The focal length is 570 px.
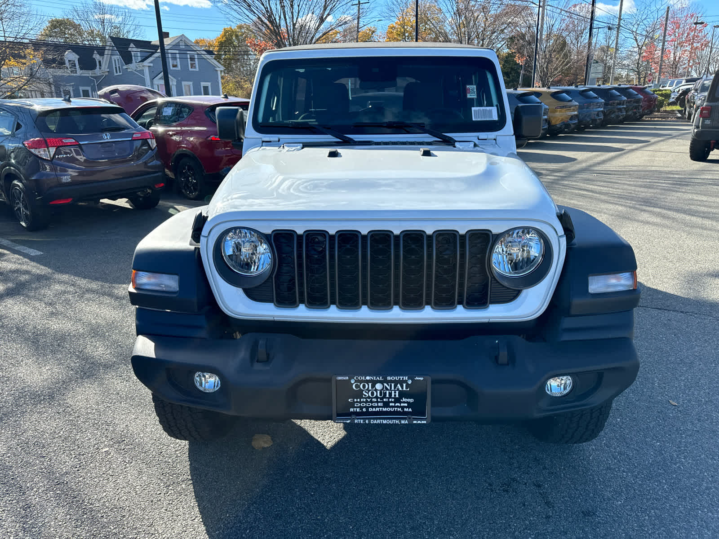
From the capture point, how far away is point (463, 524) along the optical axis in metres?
2.40

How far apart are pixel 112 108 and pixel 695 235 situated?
7.73 meters

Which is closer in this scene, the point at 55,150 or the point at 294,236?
the point at 294,236

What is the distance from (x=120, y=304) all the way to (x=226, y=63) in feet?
222

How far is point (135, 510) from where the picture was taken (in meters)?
2.49

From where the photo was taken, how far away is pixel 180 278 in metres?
2.36

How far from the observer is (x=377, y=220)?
2.19 meters

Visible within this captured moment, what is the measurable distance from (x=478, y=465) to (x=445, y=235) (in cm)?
127

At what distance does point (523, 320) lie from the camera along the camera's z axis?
2.32m

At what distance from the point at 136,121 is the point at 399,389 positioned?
981 cm

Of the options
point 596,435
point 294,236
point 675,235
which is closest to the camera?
point 294,236

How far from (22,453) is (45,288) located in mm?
2947

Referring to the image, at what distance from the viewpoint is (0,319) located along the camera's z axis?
4.68 meters

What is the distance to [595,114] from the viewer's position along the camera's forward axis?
2009 cm

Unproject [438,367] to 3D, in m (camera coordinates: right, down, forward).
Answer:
(0.31, 0.38, 2.19)

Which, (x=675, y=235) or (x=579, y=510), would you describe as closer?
(x=579, y=510)

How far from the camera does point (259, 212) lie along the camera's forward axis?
223 cm

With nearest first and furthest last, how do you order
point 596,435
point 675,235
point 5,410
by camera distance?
point 596,435 < point 5,410 < point 675,235

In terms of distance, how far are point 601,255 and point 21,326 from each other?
4.35 m

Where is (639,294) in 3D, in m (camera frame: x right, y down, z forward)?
(1.14, 0.10, 2.29)

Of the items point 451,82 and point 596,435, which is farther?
point 451,82

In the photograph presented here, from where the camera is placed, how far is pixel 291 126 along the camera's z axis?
11.7 feet

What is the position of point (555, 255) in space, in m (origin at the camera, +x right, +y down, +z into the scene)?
(0.78, -0.06, 2.26)
